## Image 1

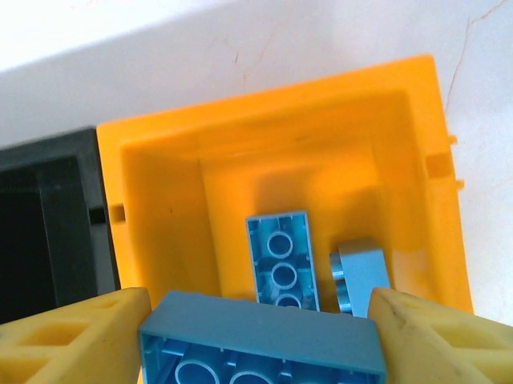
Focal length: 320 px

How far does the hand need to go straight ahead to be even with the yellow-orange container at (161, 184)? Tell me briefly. About 5.9 centimetres, forward only.
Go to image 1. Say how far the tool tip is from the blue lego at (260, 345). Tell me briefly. I estimate 1.8 centimetres.
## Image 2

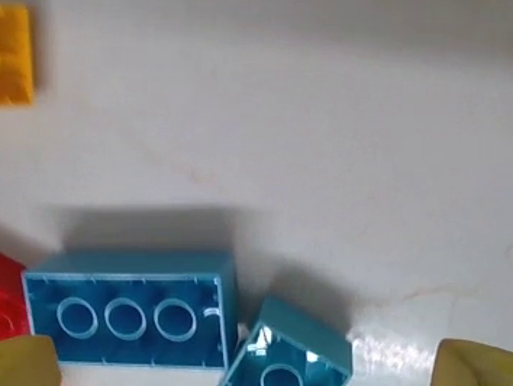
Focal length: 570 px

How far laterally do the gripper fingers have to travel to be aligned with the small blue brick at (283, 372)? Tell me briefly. Something like 1.2 centimetres to the right.
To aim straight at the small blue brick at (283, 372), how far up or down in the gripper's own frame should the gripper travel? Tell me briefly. A correction of 6.5 centimetres down.
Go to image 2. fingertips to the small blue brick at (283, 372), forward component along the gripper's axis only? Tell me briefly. 6.0 centimetres ahead.
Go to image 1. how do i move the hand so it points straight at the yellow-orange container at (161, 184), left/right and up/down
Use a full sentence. 4.4 centimetres to the left and 1.2 centimetres up should do it.
